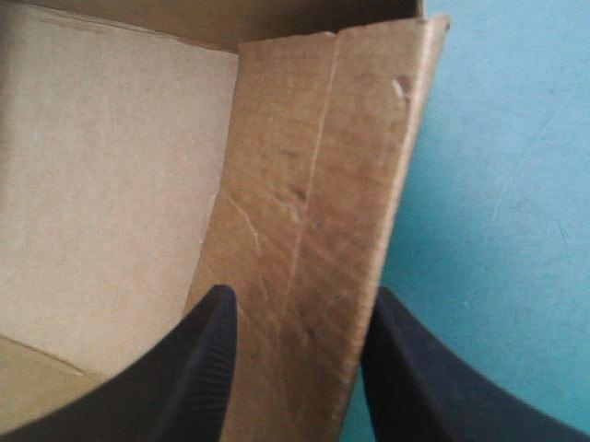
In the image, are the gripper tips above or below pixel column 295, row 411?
above
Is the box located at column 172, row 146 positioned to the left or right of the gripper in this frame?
left
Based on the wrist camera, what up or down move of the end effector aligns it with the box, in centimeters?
2.0 cm up
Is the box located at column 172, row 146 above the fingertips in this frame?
yes
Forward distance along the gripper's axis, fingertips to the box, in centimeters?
approximately 11.0 cm
